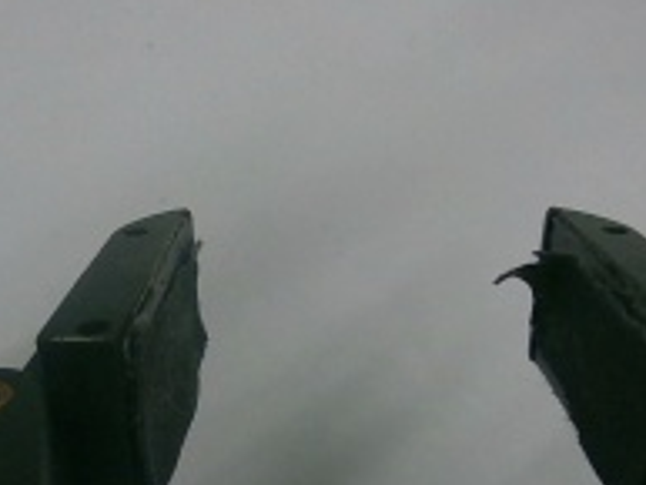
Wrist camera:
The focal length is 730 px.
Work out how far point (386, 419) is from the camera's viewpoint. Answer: ~13.7 cm
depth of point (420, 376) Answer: ~14.2 cm
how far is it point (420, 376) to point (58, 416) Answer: ~8.3 cm
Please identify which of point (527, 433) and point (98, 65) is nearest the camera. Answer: point (527, 433)
